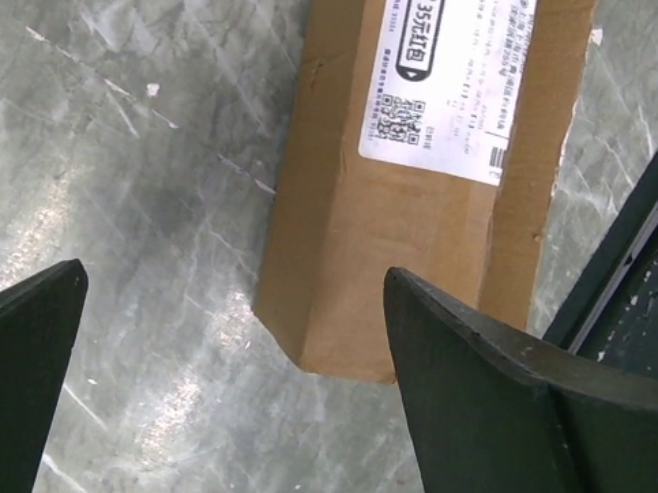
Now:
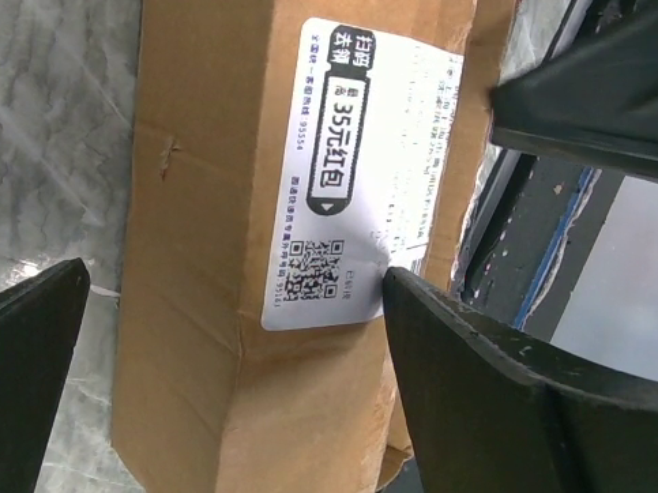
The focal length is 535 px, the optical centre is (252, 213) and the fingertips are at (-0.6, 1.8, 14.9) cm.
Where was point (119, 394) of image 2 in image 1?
[265, 266]
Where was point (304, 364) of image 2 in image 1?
[391, 193]
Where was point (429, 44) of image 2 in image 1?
out of view
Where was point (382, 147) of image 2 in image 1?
[456, 38]
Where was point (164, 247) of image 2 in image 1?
[306, 133]
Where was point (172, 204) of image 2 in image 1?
[314, 100]
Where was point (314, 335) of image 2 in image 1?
[399, 170]
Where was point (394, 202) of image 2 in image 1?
[469, 83]
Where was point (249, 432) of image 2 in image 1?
[344, 236]
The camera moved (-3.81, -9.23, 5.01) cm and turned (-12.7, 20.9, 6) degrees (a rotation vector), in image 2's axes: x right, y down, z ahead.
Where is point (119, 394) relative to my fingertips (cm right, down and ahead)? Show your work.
Match in image 1: (265, 266)
Lens distortion: small
With the camera's turn undone = (265, 266) rotated by (12.7, -20.9, -6) degrees = (61, 154)
Disparity in y = 154 - 394 = -240 px
Pixels from centre = 154 - 213 = -59 px
Depth = (focal length × move down - pixels from centre × move ahead) / disparity = (535 × (-9.23) - (-59) × 5.01) / (-240) = (-4938.05 - (-295.59)) / (-240) = -4642.46 / (-240) = 19.3 cm
Right of the camera = (x - centre x) × depth / focal length = (119 - 252) × 19.3 / 535 = -4.8 cm
Down from the camera = (y - centre y) × depth / focal length = (394 - 213) × 19.3 / 535 = 6.5 cm
Offset = (right, down, depth) - fingertips = (-4.8, 6.5, 19.3) - (-0.6, 1.8, 14.9) = (-4.2, 4.7, 4.4) cm
Would the fingertips close on that exact spot? no
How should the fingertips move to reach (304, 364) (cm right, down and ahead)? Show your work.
Match in image 1: (391, 193)
Lens distortion: small
With the camera's turn undone = (391, 193) rotated by (12.7, -20.9, -6) degrees = (184, 68)
Disparity in y = 68 - 364 = -296 px
Pixels from centre = 68 - 213 = -145 px
Depth = (focal length × move down - pixels from centre × move ahead) / disparity = (535 × (-9.23) - (-145) × 5.01) / (-296) = (-4938.05 - (-726.45)) / (-296) = -4211.6 / (-296) = 14.2 cm
Right of the camera = (x - centre x) × depth / focal length = (304 - 252) × 14.2 / 535 = 1.4 cm
Down from the camera = (y - centre y) × depth / focal length = (364 - 213) × 14.2 / 535 = 4.0 cm
Offset = (right, down, depth) - fingertips = (1.4, 4.0, 14.2) - (-0.6, 1.8, 14.9) = (2.0, 2.2, -0.7) cm
Would the fingertips close on that exact spot? yes
